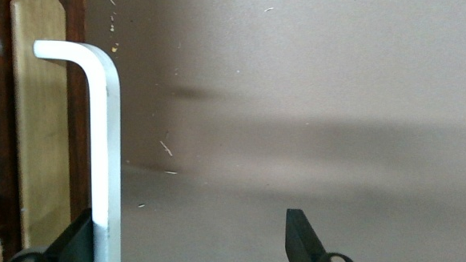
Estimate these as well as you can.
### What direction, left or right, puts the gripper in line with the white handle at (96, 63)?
left

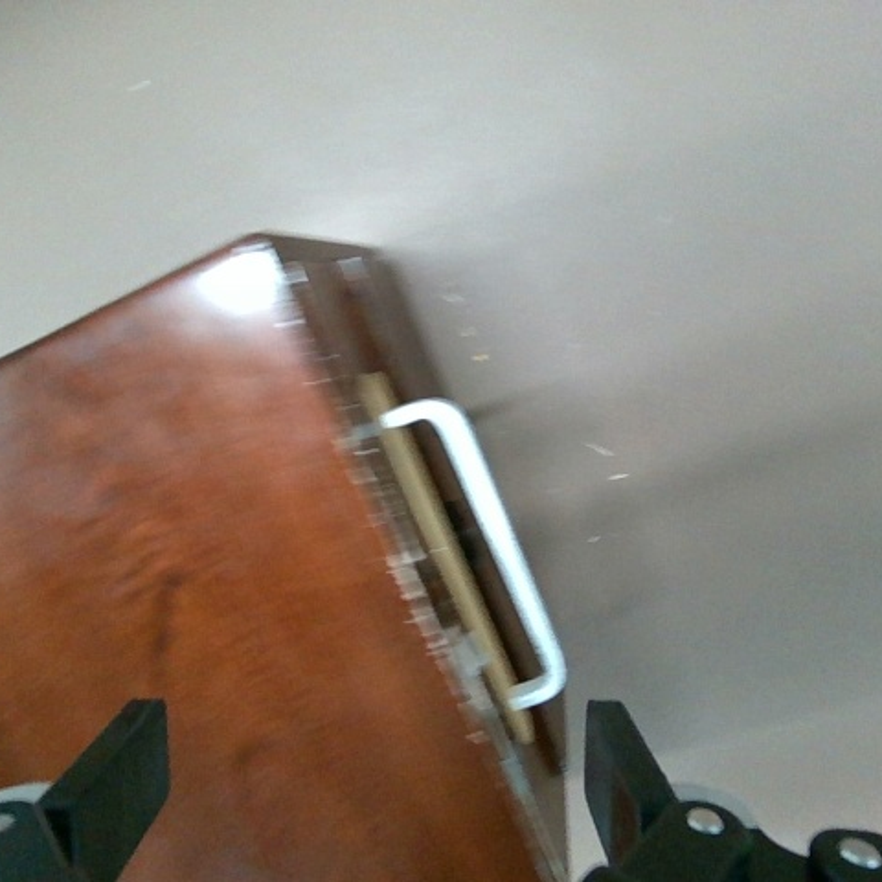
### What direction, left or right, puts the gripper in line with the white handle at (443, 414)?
right

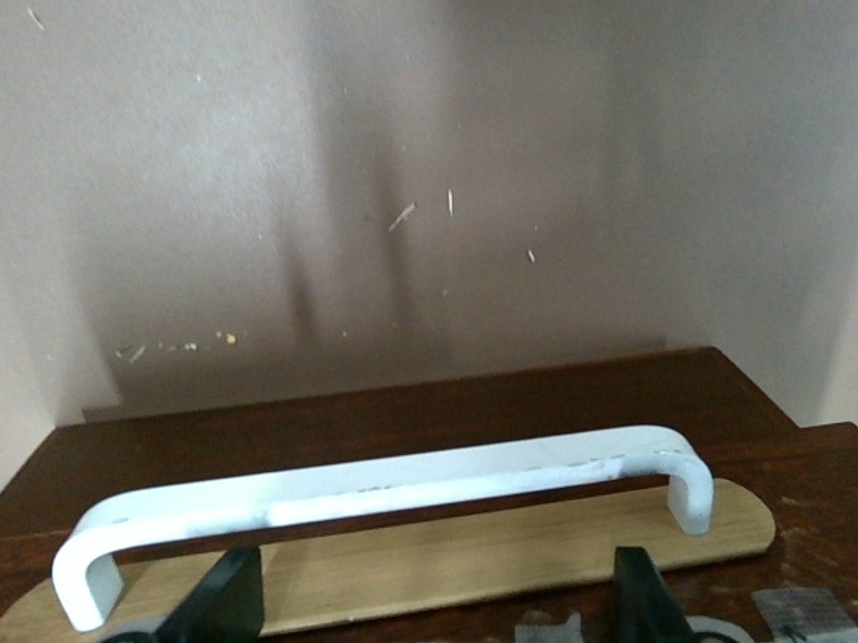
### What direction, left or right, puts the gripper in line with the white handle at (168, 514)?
left

